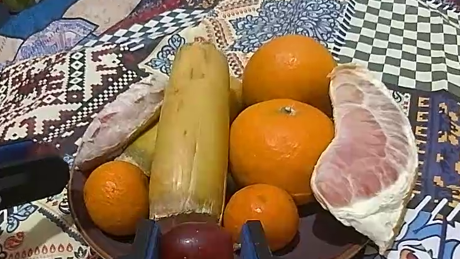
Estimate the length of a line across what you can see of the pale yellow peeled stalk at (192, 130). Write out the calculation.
True size ≈ 3.5 cm
Edge pixels: (158, 129), (228, 132)
Apparent size = √((228 - 158)² + (132 - 129)²) = 70 px
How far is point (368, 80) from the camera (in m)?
0.19
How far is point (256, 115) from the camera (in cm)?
17.5
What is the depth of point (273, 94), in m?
0.20
